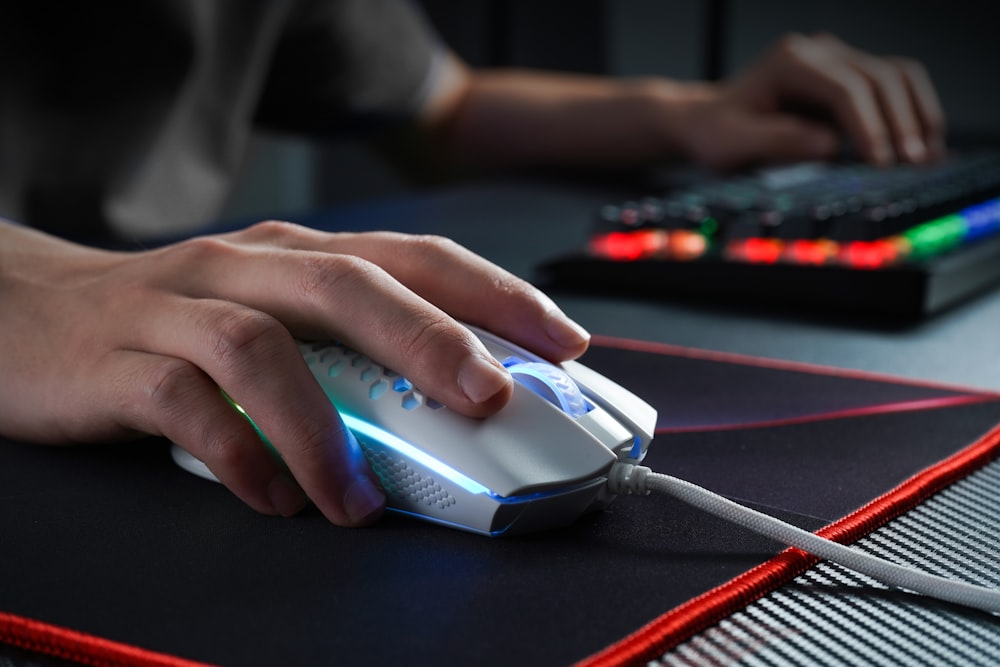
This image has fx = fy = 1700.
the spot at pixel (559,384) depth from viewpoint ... 0.41 metres
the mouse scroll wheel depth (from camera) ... 0.41 metres
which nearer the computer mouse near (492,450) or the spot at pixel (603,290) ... the computer mouse near (492,450)
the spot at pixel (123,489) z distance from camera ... 0.41 metres
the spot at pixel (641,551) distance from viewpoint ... 0.39 metres
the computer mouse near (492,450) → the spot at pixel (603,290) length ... 0.20 metres
